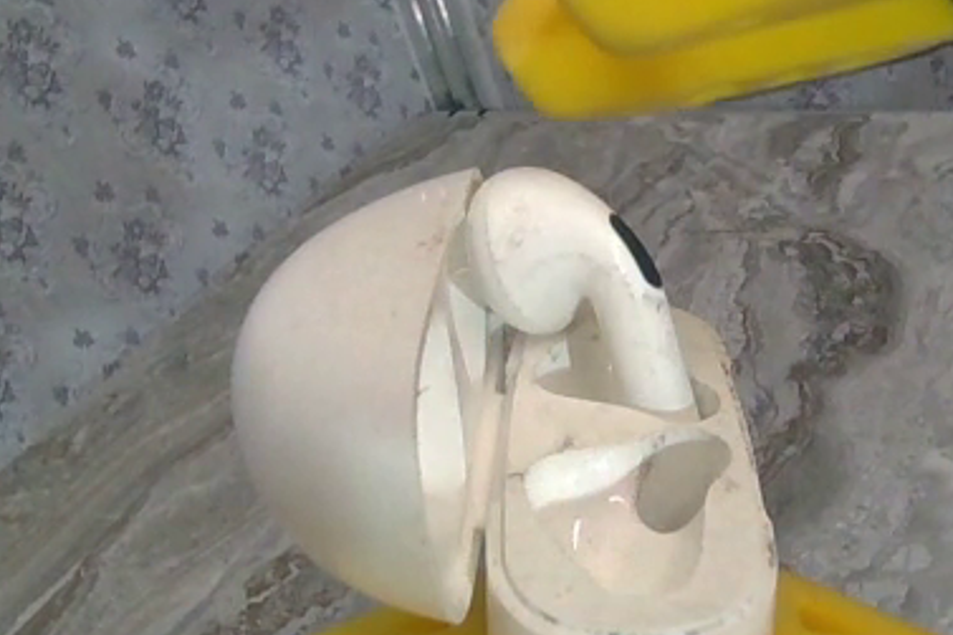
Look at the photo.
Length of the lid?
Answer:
About 0.029 meters
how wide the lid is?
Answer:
About 0.019 meters
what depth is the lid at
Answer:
About 0.067 meters
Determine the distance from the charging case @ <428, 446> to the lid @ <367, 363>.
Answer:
About 0.007 meters
